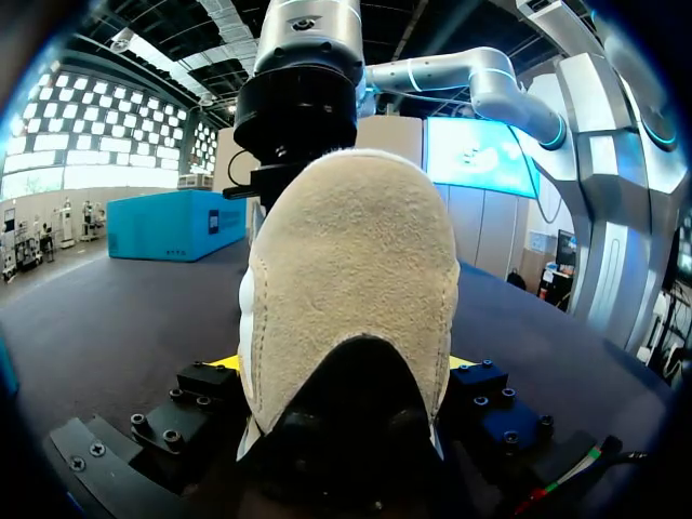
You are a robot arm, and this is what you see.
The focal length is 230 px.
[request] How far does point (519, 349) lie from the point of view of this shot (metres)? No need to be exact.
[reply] Approx. 0.16 m.
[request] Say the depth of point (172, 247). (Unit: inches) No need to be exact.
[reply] Approx. 14 in.
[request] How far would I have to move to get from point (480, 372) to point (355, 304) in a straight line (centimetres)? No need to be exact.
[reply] Approx. 7 cm.
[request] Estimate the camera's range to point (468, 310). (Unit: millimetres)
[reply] Approx. 256 mm.
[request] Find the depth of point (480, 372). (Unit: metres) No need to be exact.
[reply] Approx. 0.08 m.
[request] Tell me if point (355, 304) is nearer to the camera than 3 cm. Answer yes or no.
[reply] No.
